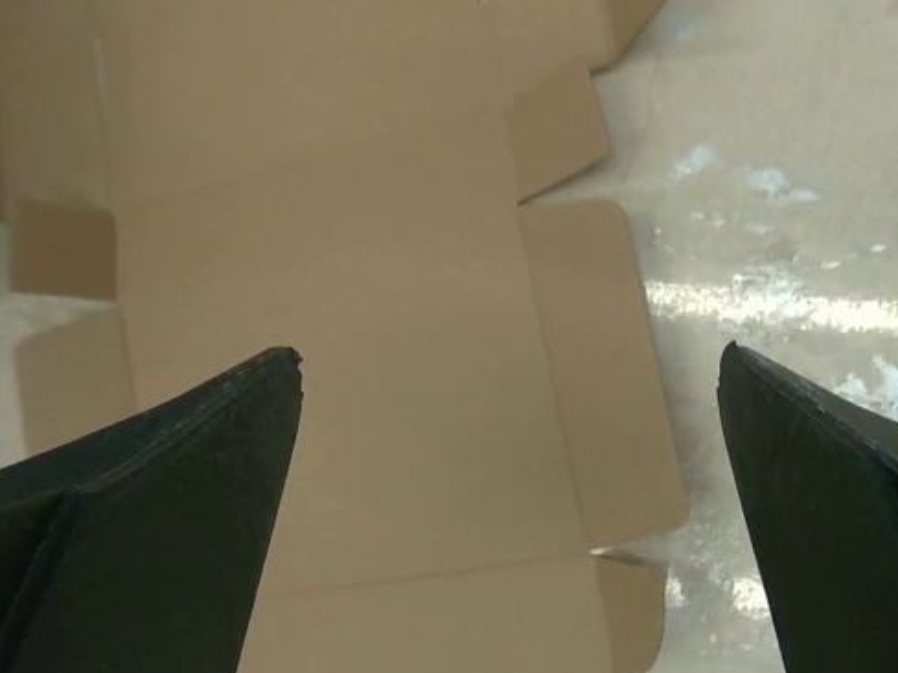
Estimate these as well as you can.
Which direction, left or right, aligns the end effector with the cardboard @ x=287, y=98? Left.
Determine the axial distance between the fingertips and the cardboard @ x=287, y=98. 269 mm.
